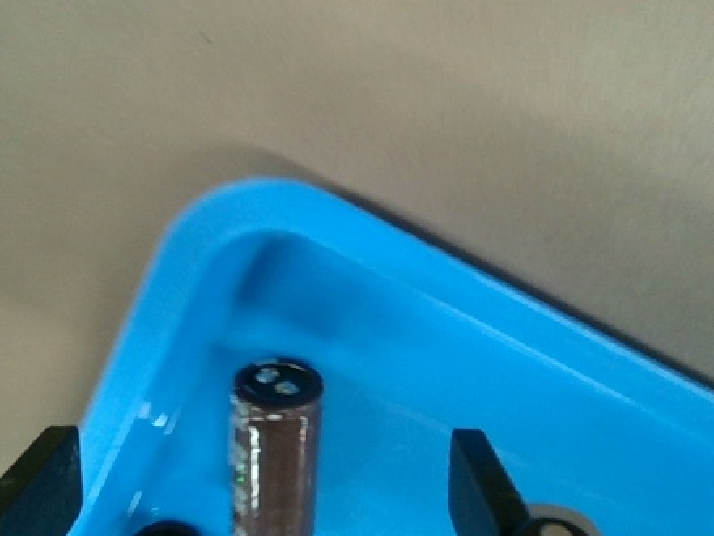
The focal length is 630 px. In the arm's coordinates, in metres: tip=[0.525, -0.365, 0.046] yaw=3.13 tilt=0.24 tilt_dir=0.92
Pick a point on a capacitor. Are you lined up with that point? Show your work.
Capacitor: pixel (276, 397)
Going straight down, the gripper lands at: (287, 394)
Error right in the picture ≈ -0.003 m
Error up in the picture ≈ -0.001 m
Picture right, in the arm's axes = (cos(yaw), sin(yaw)) = (cos(3.13), sin(3.13)) = (-1.000, 0.012)
Picture up, in the arm's axes = (-sin(yaw), cos(yaw)) = (-0.012, -1.000)
Move = error right × picture right + error up × picture up = -0.003 × (-1.000, 0.012) + (-0.001) × (-0.012, -1.000) = (0.003, 0.001) m
Target = tip + move = (0.525, -0.365) + (0.003, 0.001) = (0.528, -0.364) m
Distance to move = √(0.003² + 0.001²) = 0.003 m
Lined up (within 0.02 m)? 0.003 < 0.02, so yes
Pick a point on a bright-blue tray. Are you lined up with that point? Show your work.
Bright-blue tray: pixel (426, 347)
Going straight down, the gripper lands at: (287, 394)
Error right in the picture ≈ 0.044 m
Error up in the picture ≈ 0.009 m
Picture right, in the arm's axes = (cos(yaw), sin(yaw)) = (cos(3.13), sin(3.13)) = (-1.000, 0.012)
Picture up, in the arm's axes = (-sin(yaw), cos(yaw)) = (-0.012, -1.000)
Move = error right × picture right + error up × picture up = 0.044 × (-1.000, 0.012) + 0.009 × (-0.012, -1.000) = (-0.044, -0.008) m
Target = tip + move = (0.525, -0.365) + (-0.044, -0.008) = (0.481, -0.373) m
Distance to move = √((-0.044)² + (-0.008)²) = 0.045 m
Lined up (within 0.02 m)? 0.045 ≥ 0.02, so no
